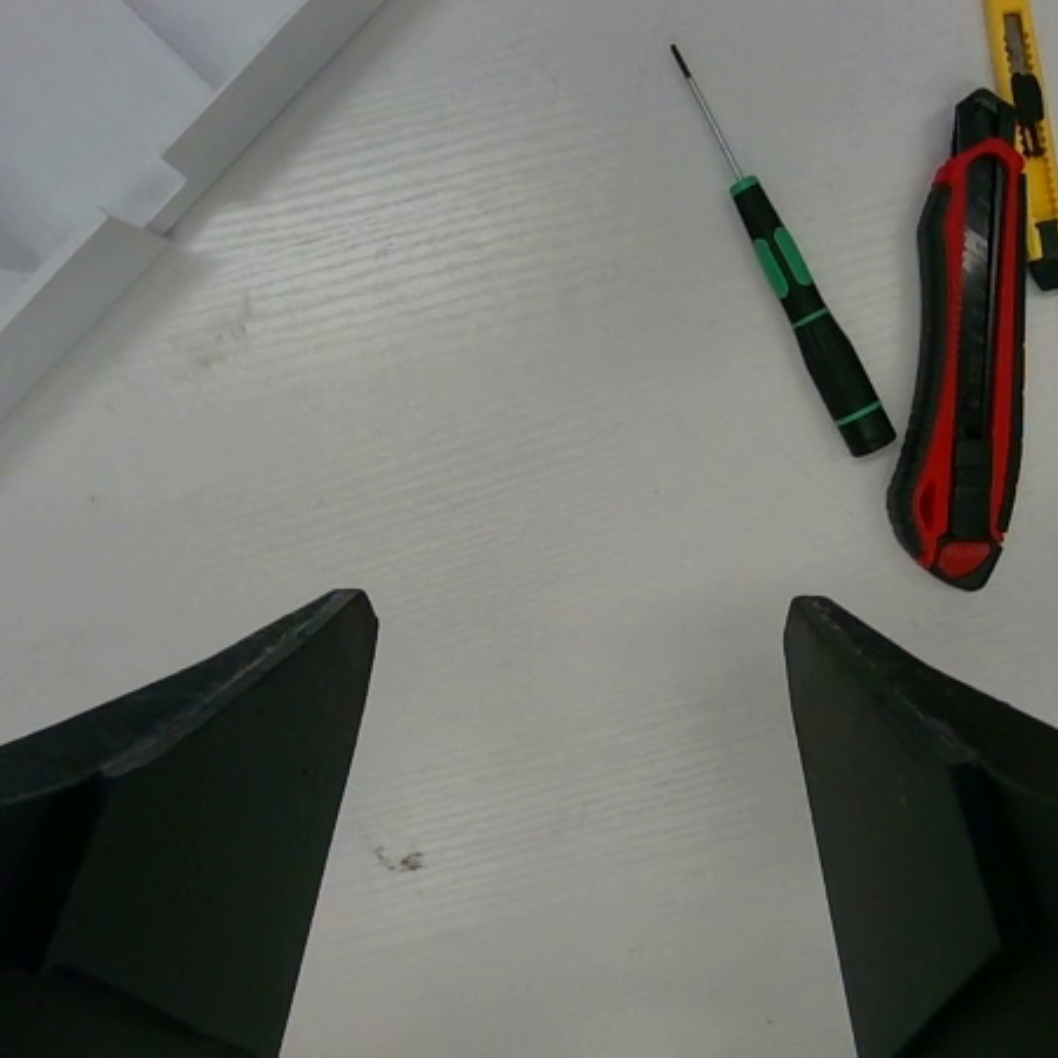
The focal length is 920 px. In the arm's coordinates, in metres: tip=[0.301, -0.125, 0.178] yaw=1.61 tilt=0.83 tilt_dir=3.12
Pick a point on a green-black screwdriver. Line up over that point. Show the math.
Green-black screwdriver: at (836, 367)
Where the gripper would land: (563, 532)
Gap right in the image ≈ 0.087 m
Gap up in the image ≈ 0.054 m
Image right, in the arm's axes = (cos(yaw), sin(yaw)) = (cos(1.61), sin(1.61)) = (-0.039, 0.999)
Image up, in the arm's axes = (-sin(yaw), cos(yaw)) = (-0.999, -0.039)
Move = gap right × image right + gap up × image up = 0.087 × (-0.039, 0.999) + 0.054 × (-0.999, -0.039) = (-0.057, 0.085) m
Goal = tip + move = (0.301, -0.125) + (-0.057, 0.085) = (0.244, -0.040) m
Length of the move = √((-0.057)² + 0.085²) = 0.102 m
Already lined up (within 0.02 m)? 0.102 ≥ 0.02, so no
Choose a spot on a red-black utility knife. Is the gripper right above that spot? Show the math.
Red-black utility knife: at (960, 460)
Where the gripper would land: (563, 532)
Gap right in the image ≈ 0.128 m
Gap up in the image ≈ 0.024 m
Image right, in the arm's axes = (cos(yaw), sin(yaw)) = (cos(1.61), sin(1.61)) = (-0.039, 0.999)
Image up, in the arm's axes = (-sin(yaw), cos(yaw)) = (-0.999, -0.039)
Move = gap right × image right + gap up × image up = 0.128 × (-0.039, 0.999) + 0.024 × (-0.999, -0.039) = (-0.029, 0.127) m
Goal = tip + move = (0.301, -0.125) + (-0.029, 0.127) = (0.272, 0.002) m
Length of the move = √((-0.029)² + 0.127²) = 0.130 m
Lined up (within 0.02 m)? 0.130 ≥ 0.02, so no
